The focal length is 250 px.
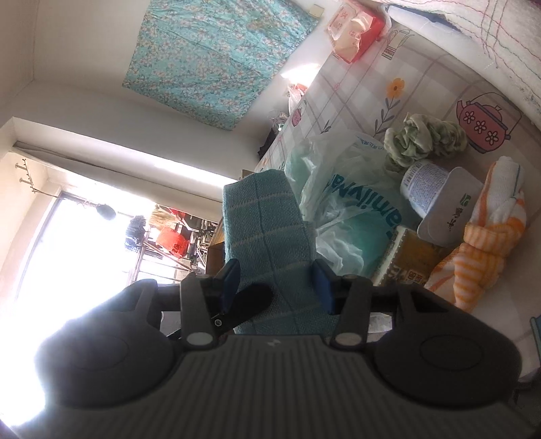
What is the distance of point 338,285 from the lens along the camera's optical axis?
9.1cm

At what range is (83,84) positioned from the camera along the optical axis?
1.749 m

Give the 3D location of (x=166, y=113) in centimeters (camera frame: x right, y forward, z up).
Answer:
(-97.4, 205.9, 83.7)

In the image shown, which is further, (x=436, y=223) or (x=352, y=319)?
(x=436, y=223)

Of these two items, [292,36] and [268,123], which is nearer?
[292,36]

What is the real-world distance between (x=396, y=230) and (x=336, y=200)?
0.232 feet

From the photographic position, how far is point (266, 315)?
0.126 m

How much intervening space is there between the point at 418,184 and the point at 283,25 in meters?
1.901

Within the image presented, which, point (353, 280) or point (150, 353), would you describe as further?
point (353, 280)

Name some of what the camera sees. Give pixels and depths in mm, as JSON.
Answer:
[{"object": "green crumpled cloth", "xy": [419, 142], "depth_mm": 190}, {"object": "orange-and-white towel", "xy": [487, 236], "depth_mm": 131}, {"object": "tan box", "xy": [409, 260], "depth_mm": 189}, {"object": "white tub", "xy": [439, 199], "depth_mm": 162}, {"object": "patterned bed sheet", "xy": [368, 84], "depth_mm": 384}]

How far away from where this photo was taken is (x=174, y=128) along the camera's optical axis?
2004 mm

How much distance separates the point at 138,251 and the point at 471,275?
9.894 ft

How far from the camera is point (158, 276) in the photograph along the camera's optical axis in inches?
106.33

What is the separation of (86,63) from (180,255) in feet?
7.108

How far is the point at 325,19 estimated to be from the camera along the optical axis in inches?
55.56

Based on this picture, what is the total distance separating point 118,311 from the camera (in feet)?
0.199

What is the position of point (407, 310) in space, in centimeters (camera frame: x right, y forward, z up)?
(4.1, 6.5, -3.2)

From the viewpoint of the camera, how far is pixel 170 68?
5.825ft
